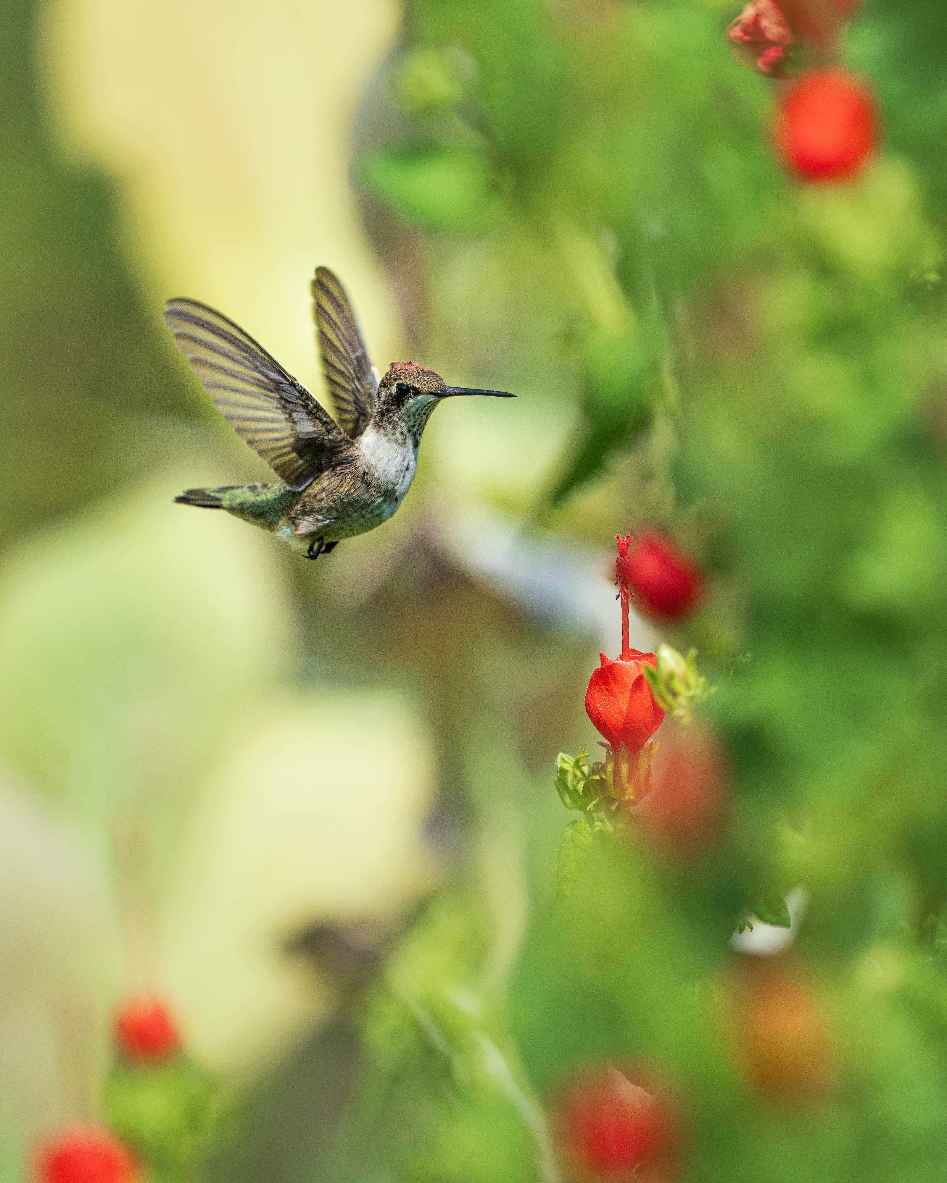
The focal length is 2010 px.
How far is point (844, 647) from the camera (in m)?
0.439
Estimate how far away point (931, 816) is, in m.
0.373
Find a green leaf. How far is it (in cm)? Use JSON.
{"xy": [610, 400], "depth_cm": 51.1}
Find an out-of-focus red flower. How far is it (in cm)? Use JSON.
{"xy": [783, 1032], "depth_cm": 37.3}
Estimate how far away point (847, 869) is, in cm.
37.3
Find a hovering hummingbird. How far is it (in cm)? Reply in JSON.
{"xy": [302, 431], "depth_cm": 50.5}
